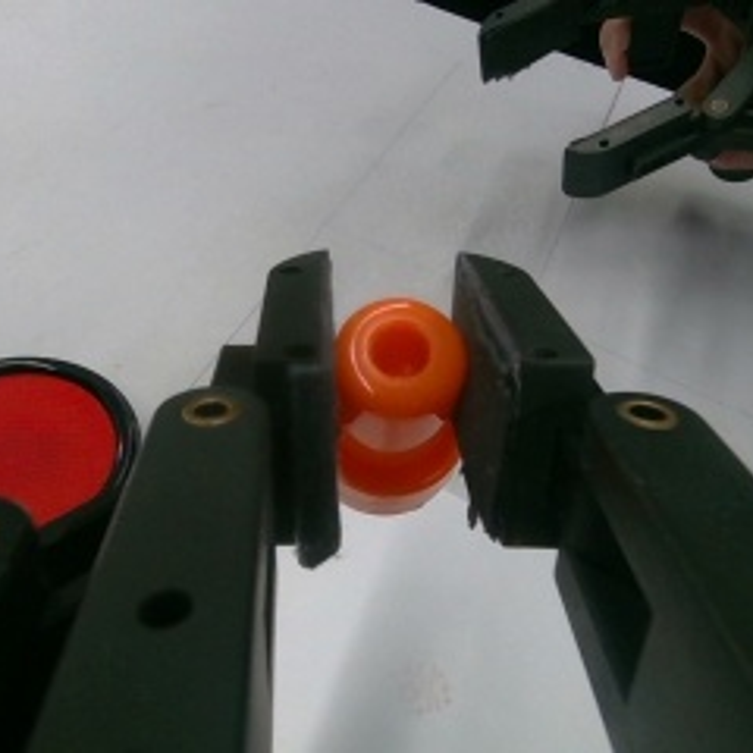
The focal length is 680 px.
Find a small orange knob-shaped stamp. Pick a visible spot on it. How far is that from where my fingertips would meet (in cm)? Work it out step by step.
Where the fingertips would meet: pixel (375, 347), depth ~ 10.8 cm
Small orange knob-shaped stamp: pixel (396, 340), depth ~ 10.3 cm
Forward = object depth - fingertip depth = 10.3 - 10.8 = -0.5 cm
Right of the fingertips ~ 0.3 cm
Down from the fingertips ~ -0.1 cm
Straight-line distance = sqrt(forward**2 + right**2 + down**2) = sqrt((-0.5)**2 + 0.3**2 + (-0.1)**2) = 0.6 cm
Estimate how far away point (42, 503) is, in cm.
17.9
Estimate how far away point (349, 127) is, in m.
0.339
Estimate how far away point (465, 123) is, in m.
0.361
